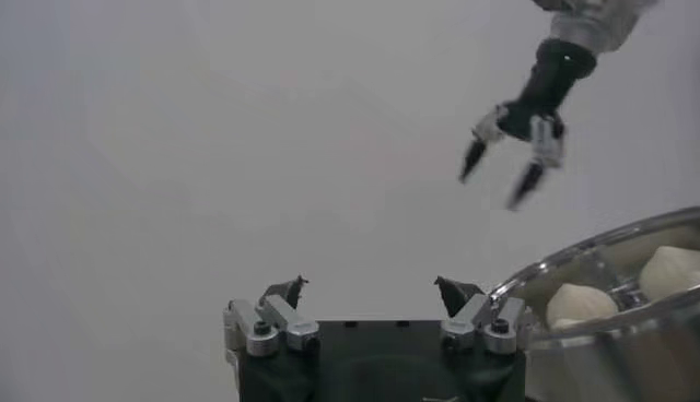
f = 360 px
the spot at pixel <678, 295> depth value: 25 cm
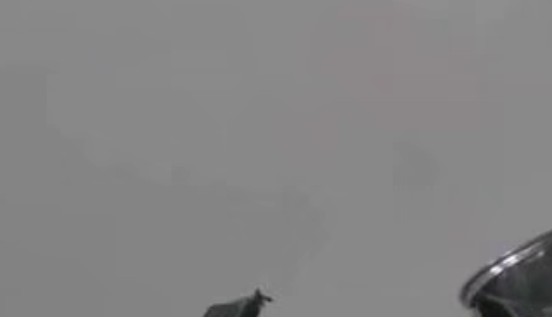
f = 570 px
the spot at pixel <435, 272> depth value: 68 cm
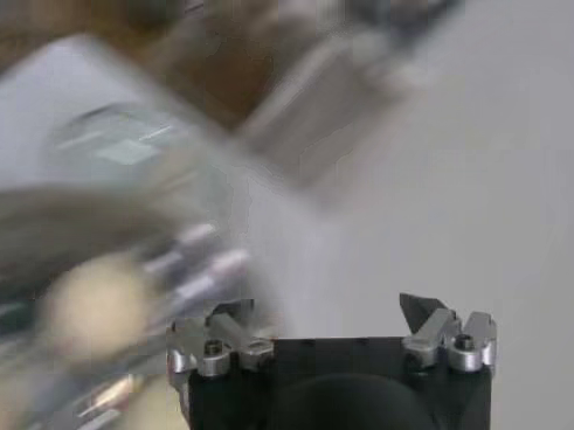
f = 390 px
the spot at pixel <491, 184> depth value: 51 cm
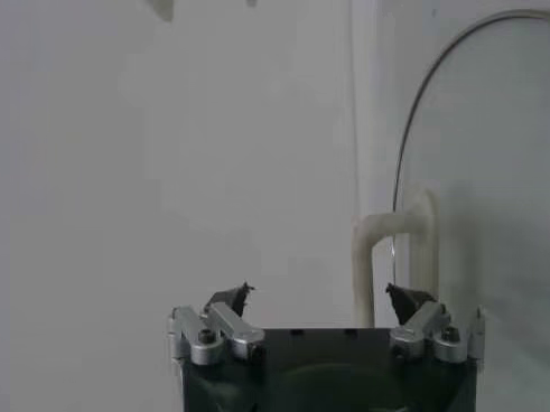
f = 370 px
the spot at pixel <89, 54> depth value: 50 cm
